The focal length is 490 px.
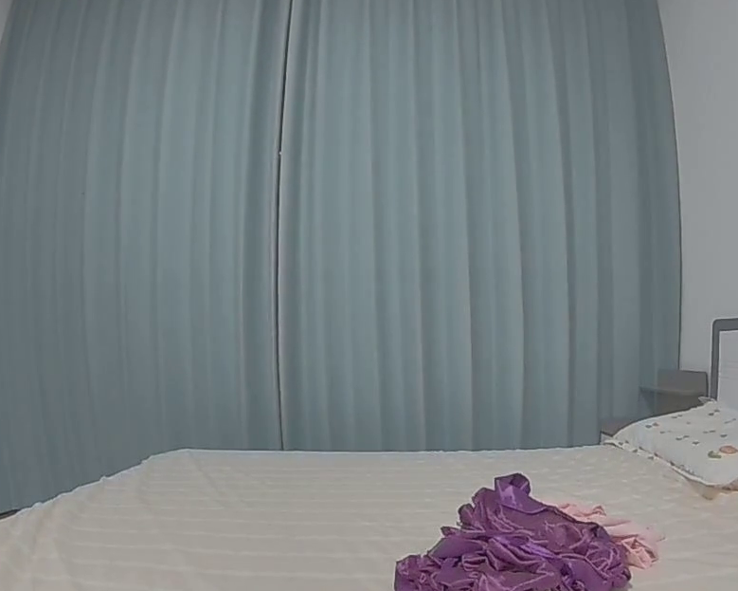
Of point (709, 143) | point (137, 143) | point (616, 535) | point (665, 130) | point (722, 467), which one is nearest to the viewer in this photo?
point (616, 535)

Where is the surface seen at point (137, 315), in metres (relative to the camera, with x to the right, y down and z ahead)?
(-0.993, 0.058, 2.059)

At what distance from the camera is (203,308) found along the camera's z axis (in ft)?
6.679

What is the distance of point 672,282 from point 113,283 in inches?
94.94

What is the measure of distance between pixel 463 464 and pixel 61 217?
2073 millimetres

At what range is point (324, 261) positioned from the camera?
2.016 meters

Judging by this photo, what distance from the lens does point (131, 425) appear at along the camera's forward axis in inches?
79.01

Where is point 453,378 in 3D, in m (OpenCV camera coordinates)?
(0.332, 0.322, 1.914)

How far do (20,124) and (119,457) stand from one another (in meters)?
1.727

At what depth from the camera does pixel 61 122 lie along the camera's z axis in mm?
2219

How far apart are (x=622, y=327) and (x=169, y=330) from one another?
1908 millimetres

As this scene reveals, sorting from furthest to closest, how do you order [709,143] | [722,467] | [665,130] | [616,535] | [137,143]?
[137,143] → [665,130] → [709,143] → [722,467] → [616,535]

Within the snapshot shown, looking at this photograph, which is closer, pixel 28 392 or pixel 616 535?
pixel 616 535

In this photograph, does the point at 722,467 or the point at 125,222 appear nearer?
the point at 722,467

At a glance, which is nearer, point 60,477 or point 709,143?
point 709,143

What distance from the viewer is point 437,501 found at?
1.027 metres

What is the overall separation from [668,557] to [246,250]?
72.04 inches

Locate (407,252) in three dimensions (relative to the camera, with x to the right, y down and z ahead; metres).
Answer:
(0.152, -0.172, 1.989)

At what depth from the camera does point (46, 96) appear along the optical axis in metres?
2.250

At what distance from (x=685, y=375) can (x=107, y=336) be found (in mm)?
2443

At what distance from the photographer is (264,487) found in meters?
1.174

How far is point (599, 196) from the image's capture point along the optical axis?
6.429ft

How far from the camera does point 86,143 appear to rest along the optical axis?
218.6 cm
